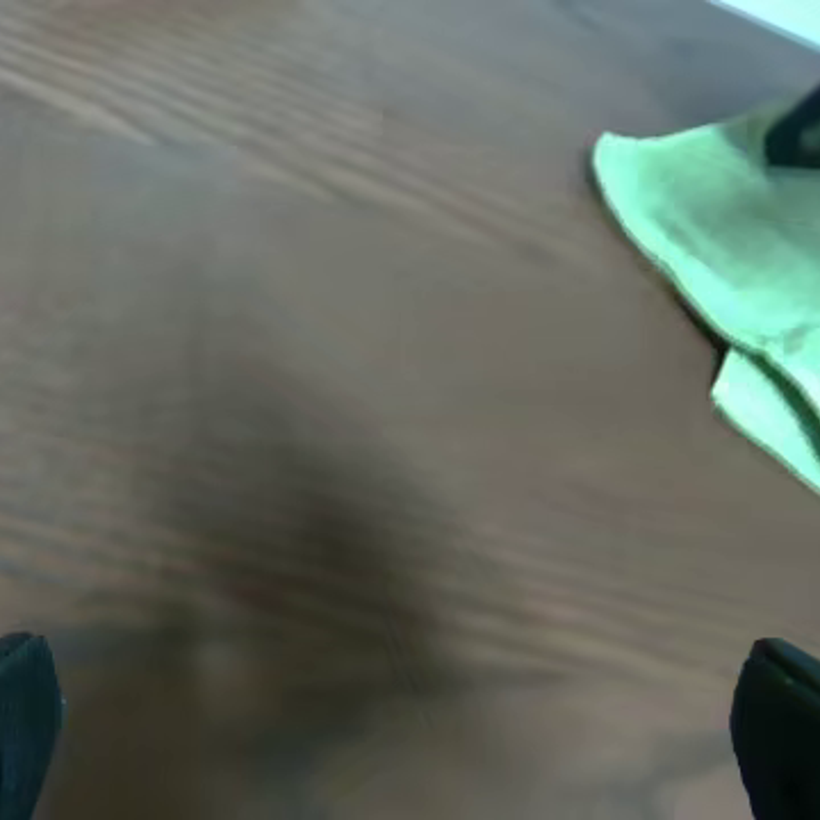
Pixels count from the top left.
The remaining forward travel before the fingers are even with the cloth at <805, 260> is 332 mm.
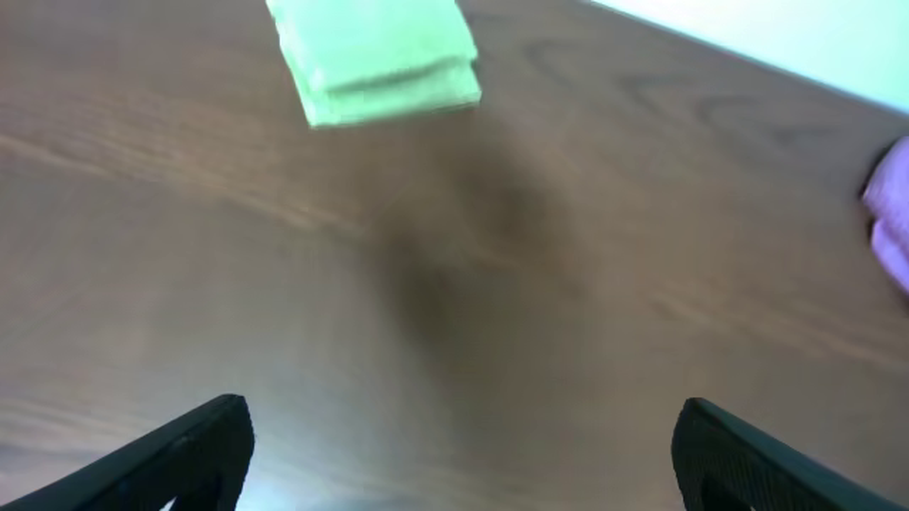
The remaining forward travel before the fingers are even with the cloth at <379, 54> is 347 mm.
